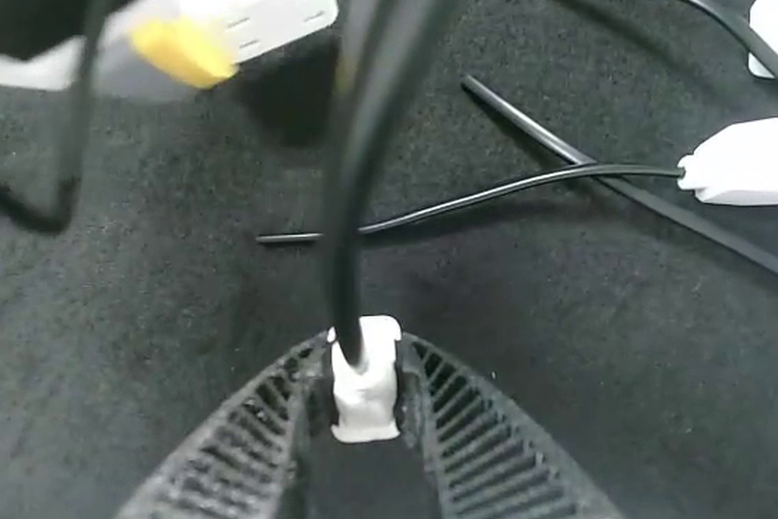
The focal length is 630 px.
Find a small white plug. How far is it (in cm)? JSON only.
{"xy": [364, 392], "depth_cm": 11.9}
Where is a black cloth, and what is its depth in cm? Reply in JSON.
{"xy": [665, 358], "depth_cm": 18.6}
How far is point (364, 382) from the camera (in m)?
0.12
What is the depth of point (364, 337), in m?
0.12
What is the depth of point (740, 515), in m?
0.17
